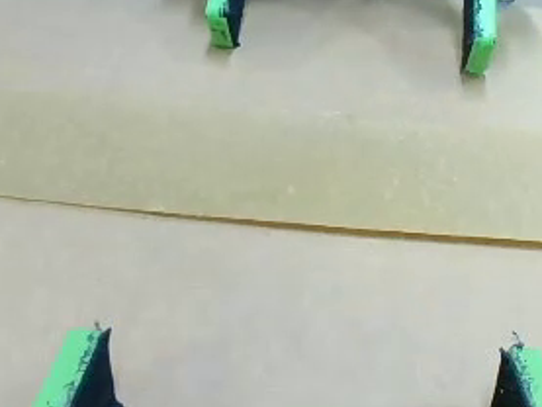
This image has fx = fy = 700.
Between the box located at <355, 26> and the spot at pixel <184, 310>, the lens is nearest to the spot at pixel <184, 310>.
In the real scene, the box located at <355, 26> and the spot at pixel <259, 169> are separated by 8.9 cm, point to point.
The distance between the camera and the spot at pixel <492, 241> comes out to 17.5 cm.
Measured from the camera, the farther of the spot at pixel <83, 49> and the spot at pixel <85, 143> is the spot at pixel <83, 49>.
